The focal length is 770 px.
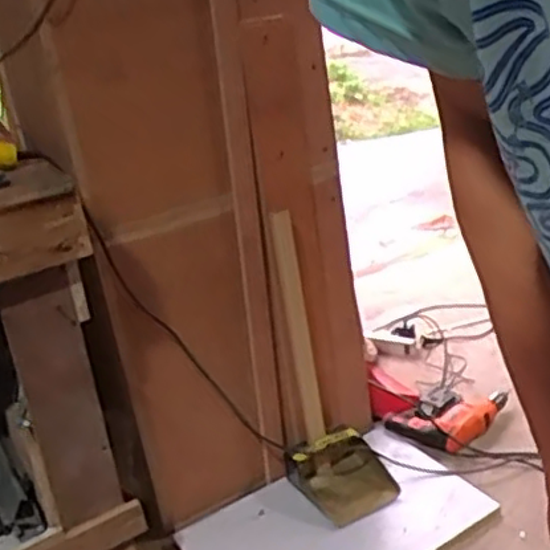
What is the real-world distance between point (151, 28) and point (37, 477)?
757 mm

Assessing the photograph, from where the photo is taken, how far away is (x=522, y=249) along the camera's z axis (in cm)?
41.3

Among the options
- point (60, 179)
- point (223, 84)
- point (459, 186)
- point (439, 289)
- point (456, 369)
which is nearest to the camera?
point (459, 186)

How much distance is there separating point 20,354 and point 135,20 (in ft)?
1.854

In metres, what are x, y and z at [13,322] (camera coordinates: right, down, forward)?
(-0.389, 0.070, 1.183)

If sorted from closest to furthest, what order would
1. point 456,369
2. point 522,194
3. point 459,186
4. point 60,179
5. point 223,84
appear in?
point 522,194
point 459,186
point 60,179
point 223,84
point 456,369

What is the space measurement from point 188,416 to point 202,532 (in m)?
0.231

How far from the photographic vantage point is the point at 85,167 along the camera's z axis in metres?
1.236

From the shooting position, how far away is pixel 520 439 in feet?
5.427

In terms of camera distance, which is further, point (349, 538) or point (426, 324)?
point (426, 324)

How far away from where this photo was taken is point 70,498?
50.84 inches

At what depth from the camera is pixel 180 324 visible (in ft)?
5.158

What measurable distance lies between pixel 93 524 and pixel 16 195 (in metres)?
0.573

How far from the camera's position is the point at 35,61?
118.2 centimetres

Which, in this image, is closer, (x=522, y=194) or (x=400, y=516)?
(x=522, y=194)

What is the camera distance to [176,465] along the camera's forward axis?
157.6cm

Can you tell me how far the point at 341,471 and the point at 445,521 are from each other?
27.0cm

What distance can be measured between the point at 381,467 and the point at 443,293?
84.3cm

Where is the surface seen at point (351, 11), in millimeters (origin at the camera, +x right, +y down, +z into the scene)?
(39, -133, 380)

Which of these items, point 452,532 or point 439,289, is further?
point 439,289

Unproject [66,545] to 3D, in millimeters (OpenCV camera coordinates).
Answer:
(-341, 446, 1313)

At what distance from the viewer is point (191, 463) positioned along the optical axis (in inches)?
63.12

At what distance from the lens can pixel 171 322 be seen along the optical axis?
1.554 meters
